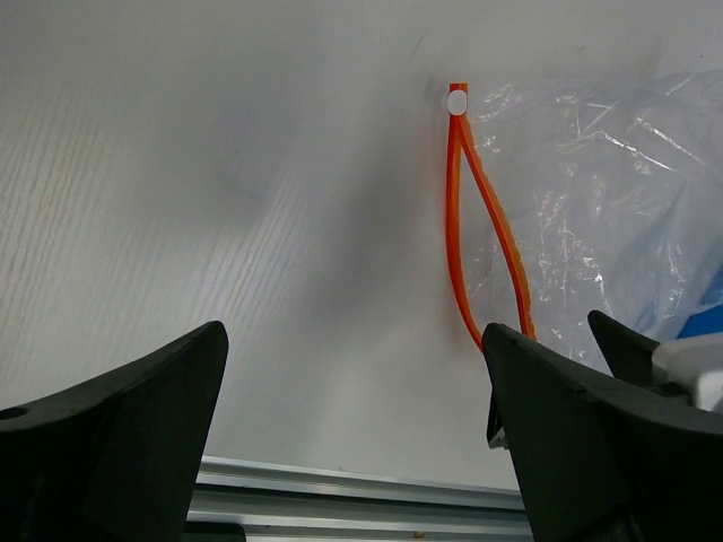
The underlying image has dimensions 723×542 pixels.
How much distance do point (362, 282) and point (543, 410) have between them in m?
0.222

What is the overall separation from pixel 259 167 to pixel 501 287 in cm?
22.7

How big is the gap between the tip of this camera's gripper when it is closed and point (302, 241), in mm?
153

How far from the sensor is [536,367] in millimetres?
107

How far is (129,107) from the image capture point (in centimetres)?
23.1

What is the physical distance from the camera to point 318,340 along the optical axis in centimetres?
31.7

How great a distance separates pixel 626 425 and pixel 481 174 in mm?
253

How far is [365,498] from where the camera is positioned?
1.256 feet

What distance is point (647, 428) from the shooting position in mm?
66

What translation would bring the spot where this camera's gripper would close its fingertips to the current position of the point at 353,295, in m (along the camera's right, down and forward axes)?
(-0.005, -0.005, 0.170)

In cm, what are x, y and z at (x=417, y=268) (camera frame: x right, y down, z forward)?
(4.1, -0.5, 33.6)

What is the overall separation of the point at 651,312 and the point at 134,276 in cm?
51.3

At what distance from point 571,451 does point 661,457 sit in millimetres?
28

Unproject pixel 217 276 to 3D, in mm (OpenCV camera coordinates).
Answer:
(-91, 1, 274)

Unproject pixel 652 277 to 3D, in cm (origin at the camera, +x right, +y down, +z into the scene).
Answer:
(31.2, 0.2, 47.1)

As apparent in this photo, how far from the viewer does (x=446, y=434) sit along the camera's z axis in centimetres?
40.0

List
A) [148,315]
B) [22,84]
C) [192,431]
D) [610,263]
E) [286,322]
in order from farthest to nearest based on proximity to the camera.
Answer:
[610,263] > [286,322] > [148,315] > [22,84] > [192,431]

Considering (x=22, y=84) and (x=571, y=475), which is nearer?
(x=571, y=475)

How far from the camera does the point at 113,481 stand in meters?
0.081

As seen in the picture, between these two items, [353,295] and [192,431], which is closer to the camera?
[192,431]

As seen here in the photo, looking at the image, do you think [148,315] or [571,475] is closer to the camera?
[571,475]

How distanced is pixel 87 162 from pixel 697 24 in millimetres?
508

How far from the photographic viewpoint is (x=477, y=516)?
0.454 m

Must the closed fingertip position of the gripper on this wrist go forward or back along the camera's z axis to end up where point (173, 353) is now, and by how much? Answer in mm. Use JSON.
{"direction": "back", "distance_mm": 40}

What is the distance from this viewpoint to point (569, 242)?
0.401 m

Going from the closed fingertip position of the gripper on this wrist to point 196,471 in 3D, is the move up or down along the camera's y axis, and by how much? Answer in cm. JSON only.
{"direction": "down", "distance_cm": 3.5}

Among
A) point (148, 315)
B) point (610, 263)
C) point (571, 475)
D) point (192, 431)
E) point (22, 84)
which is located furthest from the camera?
point (610, 263)
